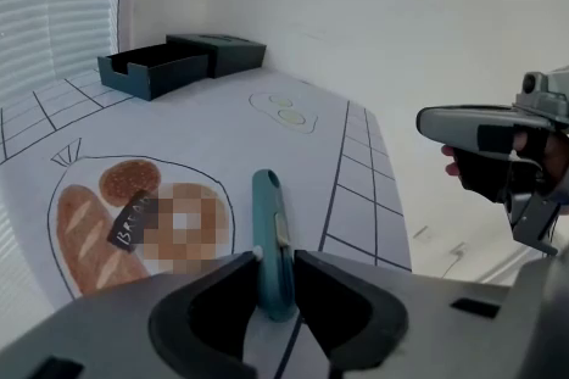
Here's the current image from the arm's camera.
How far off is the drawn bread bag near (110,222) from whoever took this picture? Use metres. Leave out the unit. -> 0.099
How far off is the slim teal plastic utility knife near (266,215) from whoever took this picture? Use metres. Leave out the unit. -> 0.116
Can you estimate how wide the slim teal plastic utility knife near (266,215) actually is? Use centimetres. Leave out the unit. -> 2.1
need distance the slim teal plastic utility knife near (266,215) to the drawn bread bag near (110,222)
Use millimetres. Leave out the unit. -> 108
